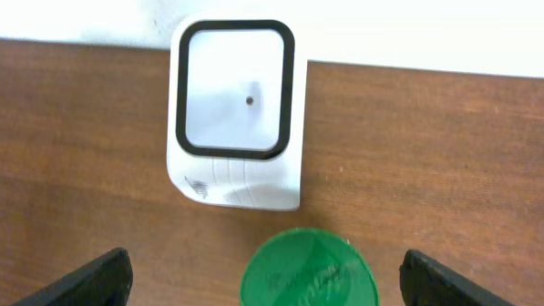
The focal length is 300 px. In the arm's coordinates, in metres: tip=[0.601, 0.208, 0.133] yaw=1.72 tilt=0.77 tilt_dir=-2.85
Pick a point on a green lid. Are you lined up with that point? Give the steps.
Green lid: pixel (308, 280)
Going straight down, the gripper lands at: (279, 262)
Offset right in the image ≈ 0.014 m
Offset up in the image ≈ -0.008 m
Image right, in the arm's axes = (cos(yaw), sin(yaw)) = (cos(1.72), sin(1.72)) = (-0.149, 0.989)
Image up, in the arm's axes = (-sin(yaw), cos(yaw)) = (-0.989, -0.149)
Move = offset right · image right + offset up · image up = 0.014 · (-0.149, 0.989) + (-0.008) · (-0.989, -0.149) = (0.006, 0.015) m
New position = tip + move = (0.601, 0.208) + (0.006, 0.015) = (0.607, 0.223) m
Distance to move = √(0.006² + 0.015²) = 0.016 m
Lined up (within 0.02 m)? 0.016 < 0.02, so yes
